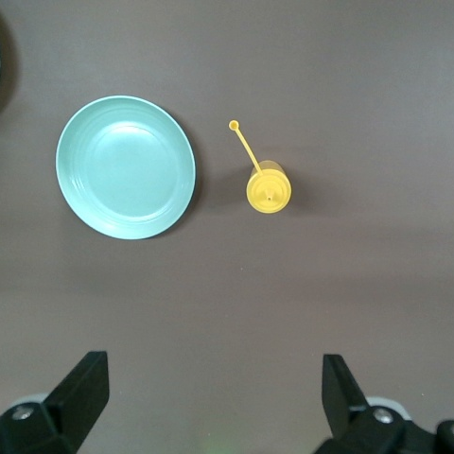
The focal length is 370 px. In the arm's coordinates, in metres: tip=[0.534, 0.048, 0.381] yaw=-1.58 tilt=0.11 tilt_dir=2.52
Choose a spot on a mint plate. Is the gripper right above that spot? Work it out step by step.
Mint plate: at (127, 166)
Spot straight below the gripper: (249, 214)
Gap right in the picture ≈ -0.177 m
Gap up in the picture ≈ 0.071 m
Picture right, in the arm's axes = (cos(yaw), sin(yaw)) = (cos(-1.58), sin(-1.58)) = (-0.009, -1.000)
Picture up, in the arm's axes = (-sin(yaw), cos(yaw)) = (1.000, -0.009)
Move = gap right × picture right + gap up × picture up = -0.177 × (-0.009, -1.000) + 0.071 × (1.000, -0.009) = (0.073, 0.176) m
New position = tip + move = (0.534, 0.048) + (0.073, 0.176) = (0.607, 0.224) m
Length of the move = √(0.073² + 0.176²) = 0.191 m
Lined up (within 0.02 m)? 0.191 ≥ 0.02, so no
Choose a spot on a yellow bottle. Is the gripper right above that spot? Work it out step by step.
Yellow bottle: at (268, 186)
Spot straight below the gripper: (249, 214)
Gap right in the picture ≈ 0.024 m
Gap up in the picture ≈ 0.055 m
Picture right, in the arm's axes = (cos(yaw), sin(yaw)) = (cos(-1.58), sin(-1.58)) = (-0.009, -1.000)
Picture up, in the arm's axes = (-sin(yaw), cos(yaw)) = (1.000, -0.009)
Move = gap right × picture right + gap up × picture up = 0.024 × (-0.009, -1.000) + 0.055 × (1.000, -0.009) = (0.055, -0.024) m
New position = tip + move = (0.534, 0.048) + (0.055, -0.024) = (0.589, 0.024) m
Length of the move = √(0.055² + (-0.024)²) = 0.060 m
Lined up (within 0.02 m)? 0.060 ≥ 0.02, so no
